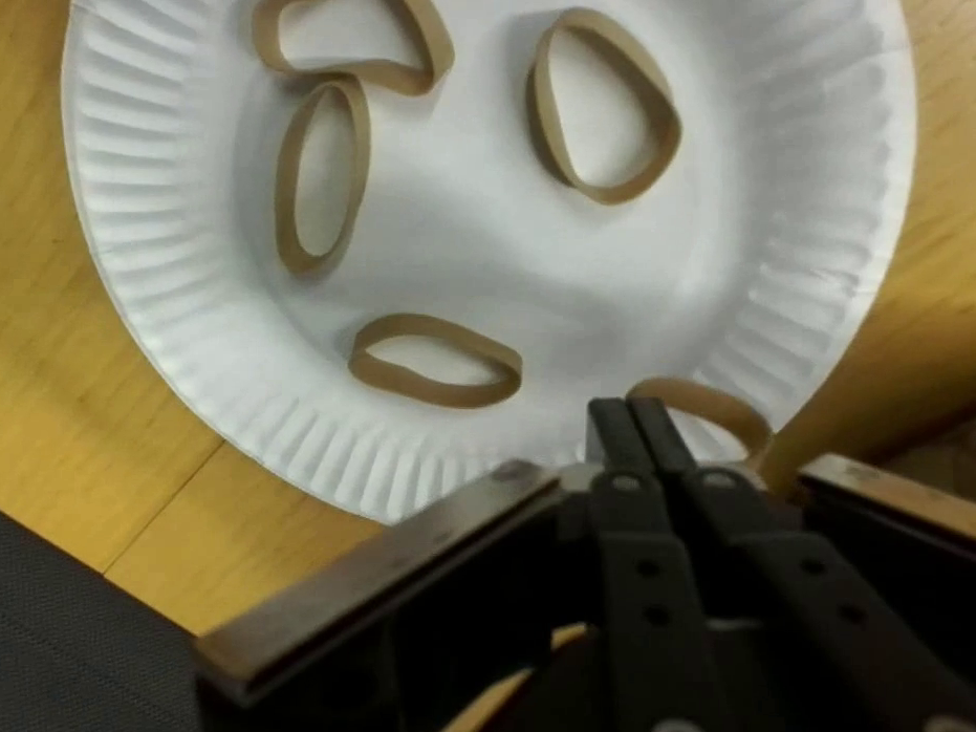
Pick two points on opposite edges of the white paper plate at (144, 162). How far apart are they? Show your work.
Actual size ~ 22.2 cm
Opposite edges: (93, 258), (891, 258)
Apparent size = 891 - 93 = 798 px
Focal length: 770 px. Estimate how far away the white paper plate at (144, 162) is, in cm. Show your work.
Distance from the camera = focal length * actual size / apparent size = 770 * 22.2 / 798 = 21.4 cm
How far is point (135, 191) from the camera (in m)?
0.222
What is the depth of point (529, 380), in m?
0.245
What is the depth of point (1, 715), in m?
0.307
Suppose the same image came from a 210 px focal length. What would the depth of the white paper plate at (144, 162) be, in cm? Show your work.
Distance from the camera = focal length * actual size / apparent size = 210 * 22.2 / 798 = 5.8 cm
